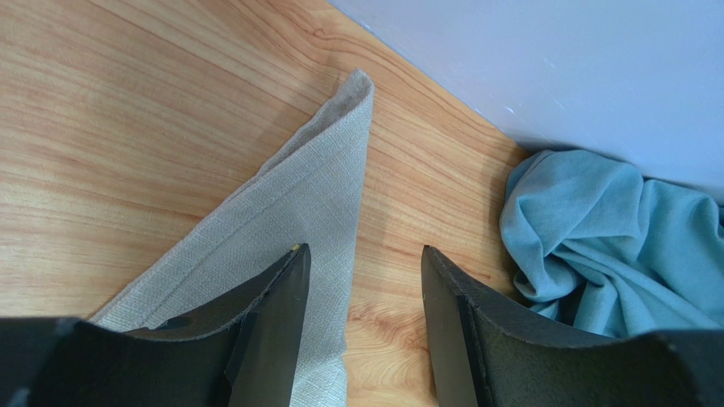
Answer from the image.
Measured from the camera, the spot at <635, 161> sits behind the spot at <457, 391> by 14.4 cm.
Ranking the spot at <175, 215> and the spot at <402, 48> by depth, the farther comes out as the spot at <402, 48>.
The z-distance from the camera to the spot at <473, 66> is 17.8 cm.
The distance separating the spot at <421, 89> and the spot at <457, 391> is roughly 14.9 cm.
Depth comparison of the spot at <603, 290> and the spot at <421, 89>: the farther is the spot at <603, 290>.
